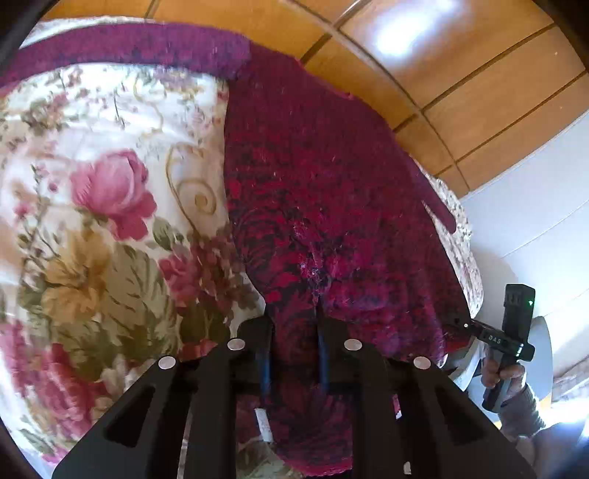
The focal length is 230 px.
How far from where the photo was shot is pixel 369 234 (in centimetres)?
20.0

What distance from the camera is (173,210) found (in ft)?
0.420

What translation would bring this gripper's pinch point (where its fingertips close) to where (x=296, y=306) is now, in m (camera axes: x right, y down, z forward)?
(0.001, -0.005, -0.025)

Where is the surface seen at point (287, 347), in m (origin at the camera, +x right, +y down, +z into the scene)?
(-0.003, 0.047, 0.096)

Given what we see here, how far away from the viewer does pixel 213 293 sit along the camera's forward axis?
0.401 feet

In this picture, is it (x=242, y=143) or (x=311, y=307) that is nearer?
(x=311, y=307)

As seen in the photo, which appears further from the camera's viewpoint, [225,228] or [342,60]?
[342,60]

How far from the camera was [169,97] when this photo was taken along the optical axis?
0.537 ft

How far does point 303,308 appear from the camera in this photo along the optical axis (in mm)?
105

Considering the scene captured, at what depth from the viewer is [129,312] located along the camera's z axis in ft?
0.285

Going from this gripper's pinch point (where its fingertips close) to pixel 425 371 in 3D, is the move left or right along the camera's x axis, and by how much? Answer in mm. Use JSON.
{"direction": "right", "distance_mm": 45}

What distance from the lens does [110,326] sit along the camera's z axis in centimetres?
7.7

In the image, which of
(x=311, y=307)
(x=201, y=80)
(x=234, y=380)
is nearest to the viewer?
(x=234, y=380)

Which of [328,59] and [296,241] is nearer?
[296,241]

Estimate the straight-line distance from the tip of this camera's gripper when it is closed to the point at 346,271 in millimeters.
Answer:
52

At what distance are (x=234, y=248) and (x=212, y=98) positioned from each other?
178mm

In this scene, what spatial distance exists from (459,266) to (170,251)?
727mm

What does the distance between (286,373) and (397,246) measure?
18.3 centimetres

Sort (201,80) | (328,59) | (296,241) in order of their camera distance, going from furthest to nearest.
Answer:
1. (328,59)
2. (201,80)
3. (296,241)

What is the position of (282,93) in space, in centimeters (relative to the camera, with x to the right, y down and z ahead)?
(-1.6, -18.2, 23.0)

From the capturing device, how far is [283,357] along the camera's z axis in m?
0.094

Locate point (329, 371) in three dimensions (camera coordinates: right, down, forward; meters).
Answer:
(0.011, 0.043, 0.067)

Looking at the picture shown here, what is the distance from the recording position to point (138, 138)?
130mm

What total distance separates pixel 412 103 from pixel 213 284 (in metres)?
0.689

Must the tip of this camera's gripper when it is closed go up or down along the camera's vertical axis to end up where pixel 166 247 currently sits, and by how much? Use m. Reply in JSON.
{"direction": "up", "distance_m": 0.033}

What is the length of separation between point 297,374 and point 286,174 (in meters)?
0.134

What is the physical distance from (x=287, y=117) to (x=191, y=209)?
0.145 m
